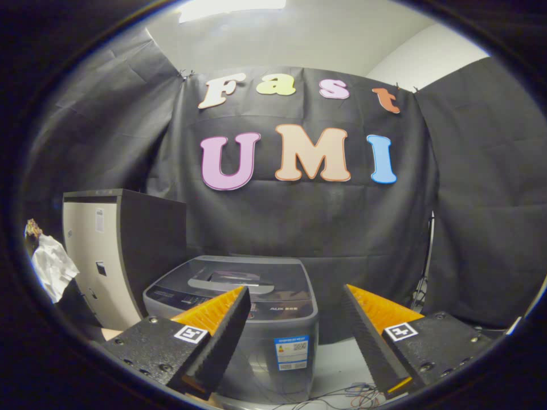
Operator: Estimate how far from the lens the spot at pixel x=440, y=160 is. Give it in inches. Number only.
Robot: 17.3
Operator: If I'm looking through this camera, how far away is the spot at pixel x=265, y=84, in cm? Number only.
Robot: 48.0
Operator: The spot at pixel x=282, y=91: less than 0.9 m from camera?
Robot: yes
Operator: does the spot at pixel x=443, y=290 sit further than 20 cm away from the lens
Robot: yes
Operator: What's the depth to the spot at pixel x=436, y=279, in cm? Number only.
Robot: 39.8
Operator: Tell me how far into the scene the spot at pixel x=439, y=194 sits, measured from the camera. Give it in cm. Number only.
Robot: 43.3
